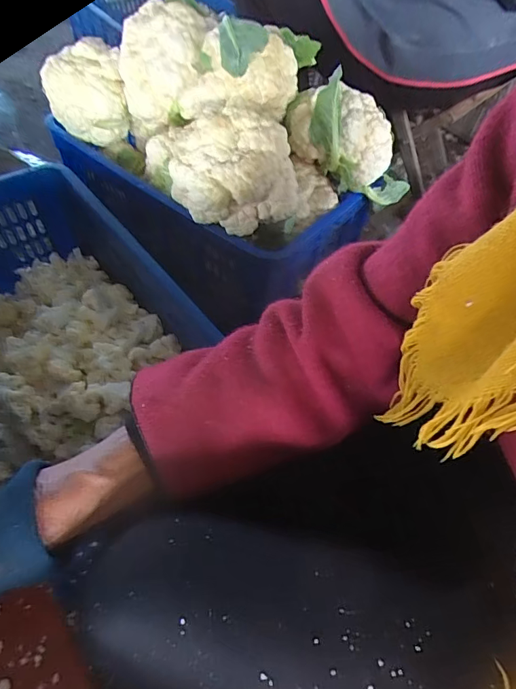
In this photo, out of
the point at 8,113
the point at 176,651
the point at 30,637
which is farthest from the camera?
the point at 8,113

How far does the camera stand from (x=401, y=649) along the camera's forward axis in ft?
0.680

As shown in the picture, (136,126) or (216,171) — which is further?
(136,126)

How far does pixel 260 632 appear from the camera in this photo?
0.203m

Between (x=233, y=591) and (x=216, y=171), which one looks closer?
(x=233, y=591)

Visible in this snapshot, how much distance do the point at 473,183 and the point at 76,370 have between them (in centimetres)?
46.5

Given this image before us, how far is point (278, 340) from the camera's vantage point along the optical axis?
0.307 meters

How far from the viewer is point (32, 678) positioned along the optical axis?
0.246m

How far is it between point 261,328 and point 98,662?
0.687 feet

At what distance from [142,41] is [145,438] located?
0.573 m

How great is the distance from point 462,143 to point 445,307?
1.273 meters

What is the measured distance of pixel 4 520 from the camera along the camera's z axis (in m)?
0.238

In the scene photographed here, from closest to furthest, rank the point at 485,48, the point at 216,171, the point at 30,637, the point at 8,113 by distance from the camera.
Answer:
1. the point at 30,637
2. the point at 216,171
3. the point at 485,48
4. the point at 8,113

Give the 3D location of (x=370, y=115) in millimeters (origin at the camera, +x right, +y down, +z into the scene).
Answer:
(158, -321, 618)

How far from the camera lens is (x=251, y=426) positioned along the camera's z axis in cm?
28.6

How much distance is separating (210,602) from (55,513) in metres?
0.105

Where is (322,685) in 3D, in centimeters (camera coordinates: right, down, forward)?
(2.9, 15.2, 19.7)

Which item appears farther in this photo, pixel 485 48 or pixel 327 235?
pixel 485 48

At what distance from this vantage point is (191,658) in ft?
0.656

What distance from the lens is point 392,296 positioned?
0.263 m

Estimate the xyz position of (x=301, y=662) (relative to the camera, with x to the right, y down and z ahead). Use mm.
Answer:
(20, 144, 200)

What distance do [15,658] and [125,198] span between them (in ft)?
1.993

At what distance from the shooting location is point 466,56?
76.1 cm
